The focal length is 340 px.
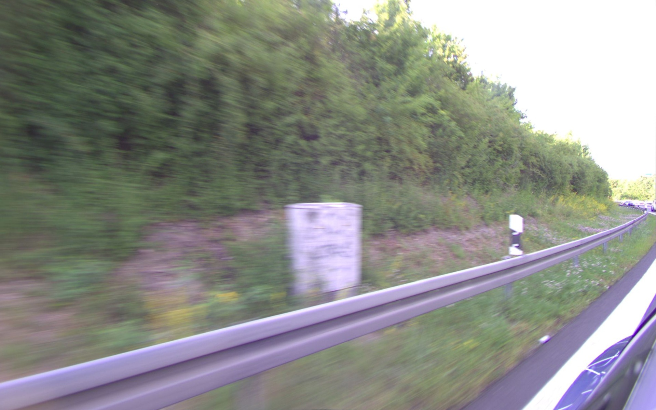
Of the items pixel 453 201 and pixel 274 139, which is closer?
pixel 274 139

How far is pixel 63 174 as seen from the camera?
5.07 meters

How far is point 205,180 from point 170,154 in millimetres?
832

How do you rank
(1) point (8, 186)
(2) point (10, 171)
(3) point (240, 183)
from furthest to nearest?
(3) point (240, 183) → (2) point (10, 171) → (1) point (8, 186)

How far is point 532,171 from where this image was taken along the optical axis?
2083 cm

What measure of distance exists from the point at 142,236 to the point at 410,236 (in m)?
5.71

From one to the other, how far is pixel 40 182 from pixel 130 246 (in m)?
1.76

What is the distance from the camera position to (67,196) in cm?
470

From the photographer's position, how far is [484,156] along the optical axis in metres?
13.8

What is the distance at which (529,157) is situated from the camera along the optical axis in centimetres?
1979

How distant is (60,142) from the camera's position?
17.7ft

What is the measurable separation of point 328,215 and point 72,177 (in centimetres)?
385

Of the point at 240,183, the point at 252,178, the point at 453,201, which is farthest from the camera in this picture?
the point at 453,201

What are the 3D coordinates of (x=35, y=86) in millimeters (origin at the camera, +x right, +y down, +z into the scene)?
(-4344, -1665, 5115)

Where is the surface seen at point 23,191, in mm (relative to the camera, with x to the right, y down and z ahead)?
(-4121, -122, 4661)

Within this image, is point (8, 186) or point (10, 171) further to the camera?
point (10, 171)

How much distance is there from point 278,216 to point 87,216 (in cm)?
264

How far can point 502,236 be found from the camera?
10830mm

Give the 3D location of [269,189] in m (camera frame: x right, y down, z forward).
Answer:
(-1.14, -0.23, 7.18)

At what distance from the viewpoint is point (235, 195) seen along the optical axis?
6597 millimetres

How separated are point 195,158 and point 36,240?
254 centimetres

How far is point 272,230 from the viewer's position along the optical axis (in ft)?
15.0
